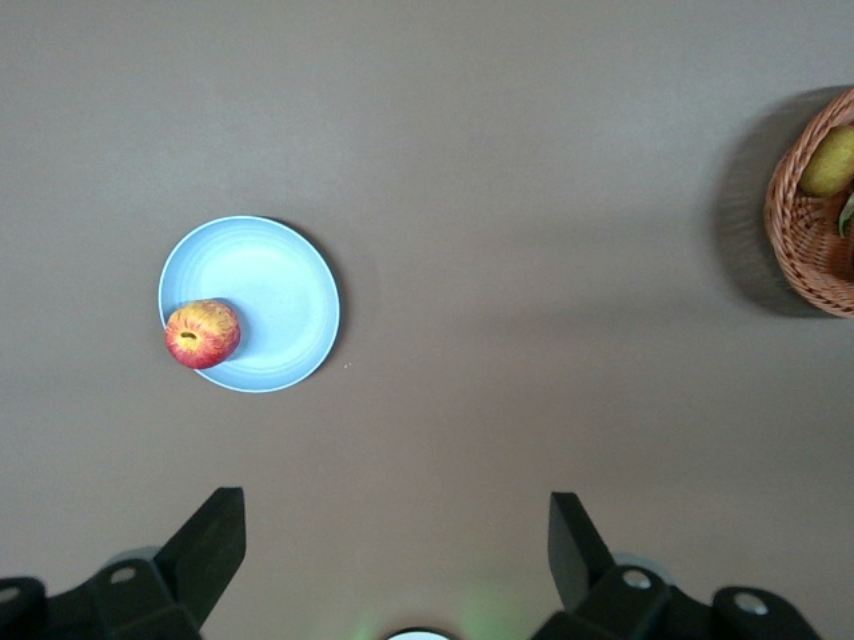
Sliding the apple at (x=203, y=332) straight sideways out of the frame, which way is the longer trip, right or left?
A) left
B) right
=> B
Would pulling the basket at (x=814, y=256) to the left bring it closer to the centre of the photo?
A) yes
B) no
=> A
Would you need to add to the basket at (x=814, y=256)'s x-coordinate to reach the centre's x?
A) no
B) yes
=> A
